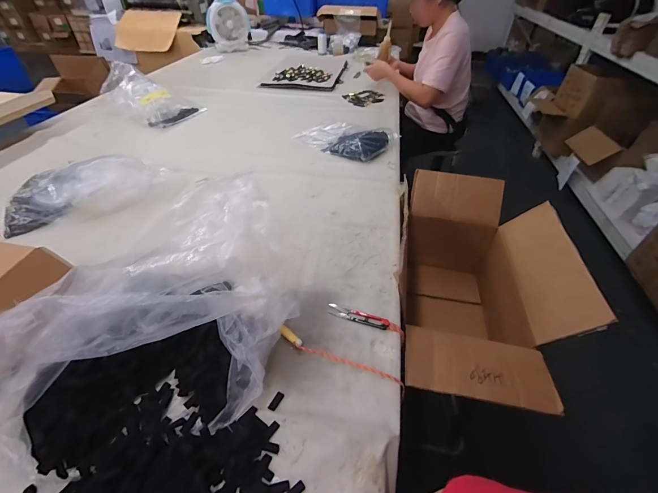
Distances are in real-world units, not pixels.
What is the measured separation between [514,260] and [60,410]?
33.90 inches

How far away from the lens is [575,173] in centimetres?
225.3

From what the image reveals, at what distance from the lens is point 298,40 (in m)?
2.30

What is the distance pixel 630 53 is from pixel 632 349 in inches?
69.51

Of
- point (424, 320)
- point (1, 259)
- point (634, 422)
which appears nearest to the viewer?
point (1, 259)

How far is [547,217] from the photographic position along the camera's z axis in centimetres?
73.9

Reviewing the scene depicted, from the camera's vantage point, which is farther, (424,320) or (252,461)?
(424,320)

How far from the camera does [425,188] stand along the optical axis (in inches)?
34.97

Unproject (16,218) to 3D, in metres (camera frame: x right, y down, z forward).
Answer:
(-0.670, -0.060, 0.685)

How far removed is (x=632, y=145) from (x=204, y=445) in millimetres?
2806

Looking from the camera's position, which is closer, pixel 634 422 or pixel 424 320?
pixel 424 320

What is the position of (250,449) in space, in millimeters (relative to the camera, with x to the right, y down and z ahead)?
(-93, 240, 377)

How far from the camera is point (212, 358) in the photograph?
1.449 ft

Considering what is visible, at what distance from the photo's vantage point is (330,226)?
738mm

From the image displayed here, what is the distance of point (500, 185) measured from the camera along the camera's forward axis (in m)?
0.86

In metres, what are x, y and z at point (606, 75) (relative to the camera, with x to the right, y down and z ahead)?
(1.753, -1.080, 2.013)

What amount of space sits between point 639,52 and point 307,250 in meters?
2.49

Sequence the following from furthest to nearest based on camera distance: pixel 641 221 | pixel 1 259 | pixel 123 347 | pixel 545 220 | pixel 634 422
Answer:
pixel 641 221 → pixel 634 422 → pixel 545 220 → pixel 1 259 → pixel 123 347

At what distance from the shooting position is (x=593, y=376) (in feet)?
4.14

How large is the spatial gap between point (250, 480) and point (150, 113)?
1206 mm

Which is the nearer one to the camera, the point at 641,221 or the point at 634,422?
the point at 634,422

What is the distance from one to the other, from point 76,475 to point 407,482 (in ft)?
3.56

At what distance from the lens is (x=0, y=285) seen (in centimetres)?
45.2
